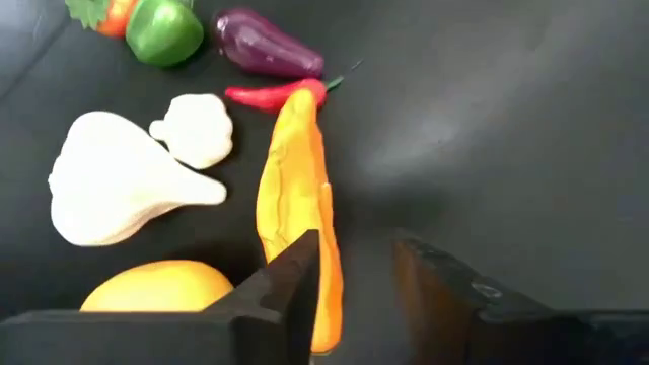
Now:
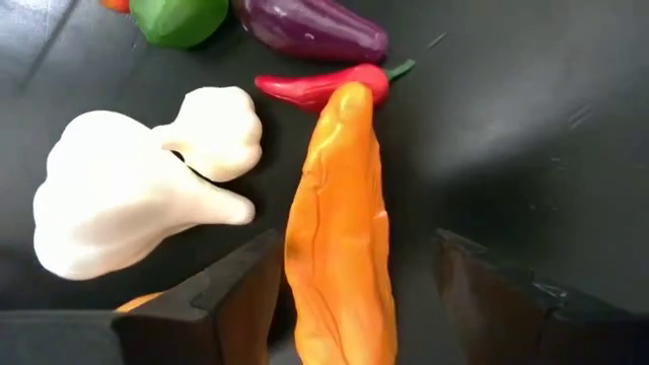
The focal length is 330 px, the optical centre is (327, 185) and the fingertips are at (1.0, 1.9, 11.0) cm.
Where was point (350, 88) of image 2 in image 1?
[301, 92]
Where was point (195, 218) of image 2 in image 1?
[179, 199]
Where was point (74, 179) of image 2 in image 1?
[85, 164]
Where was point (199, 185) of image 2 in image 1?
[183, 171]
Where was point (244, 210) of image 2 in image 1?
[219, 192]
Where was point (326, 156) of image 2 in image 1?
[285, 138]
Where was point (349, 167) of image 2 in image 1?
[302, 147]
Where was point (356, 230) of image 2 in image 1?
[309, 192]
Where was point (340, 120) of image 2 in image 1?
[294, 114]
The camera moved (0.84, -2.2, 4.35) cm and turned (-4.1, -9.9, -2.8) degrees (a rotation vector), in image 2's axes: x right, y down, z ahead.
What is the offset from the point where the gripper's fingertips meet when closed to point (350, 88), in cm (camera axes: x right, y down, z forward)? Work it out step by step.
In image 1: (301, 92)
Lens distortion: small
Corrected for the turn = (301, 92) rotated by (4.1, 9.9, 2.8) degrees = (364, 66)
Disparity in y = 66 - 88 = -22 px
Pixels from centre = 66 - 185 = -119 px
Depth = (focal length × move down - pixels from centre × move ahead) / disparity = (330 × (-2.2) - (-119) × 4.35) / (-22) = (-726 - (-517.65)) / (-22) = -208.35 / (-22) = 9.5 cm
Right of the camera = (x - centre x) × depth / focal length = (350 - 327) × 9.5 / 330 = 0.7 cm
Down from the camera = (y - centre y) × depth / focal length = (88 - 185) × 9.5 / 330 = -2.8 cm
Offset = (right, down, depth) - fingertips = (0.7, -2.8, 9.5) - (1.0, 1.9, 11.0) = (-0.3, -4.7, -1.5) cm
Would the fingertips close on that exact spot? no
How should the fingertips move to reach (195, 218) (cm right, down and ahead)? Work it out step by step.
In image 1: (179, 199)
Lens distortion: small
Corrected for the turn = (179, 199) rotated by (4.1, 9.9, 2.8) degrees = (243, 170)
Disparity in x = 243 - 195 = 48 px
Pixels from centre = 243 - 327 = -84 px
Depth = (focal length × move right - pixels from centre × move ahead) / disparity = (330 × 0.84 - (-84) × 4.35) / 48 = (277.2 - (-365.4)) / 48 = 642.6 / 48 = 13.4 cm
Right of the camera = (x - centre x) × depth / focal length = (195 - 327) × 13.4 / 330 = -5.4 cm
Down from the camera = (y - centre y) × depth / focal length = (218 - 185) × 13.4 / 330 = 1.3 cm
Offset = (right, down, depth) - fingertips = (-5.4, 1.3, 13.4) - (1.0, 1.9, 11.0) = (-6.4, -0.6, 2.4) cm
Would the fingertips close on that exact spot? no
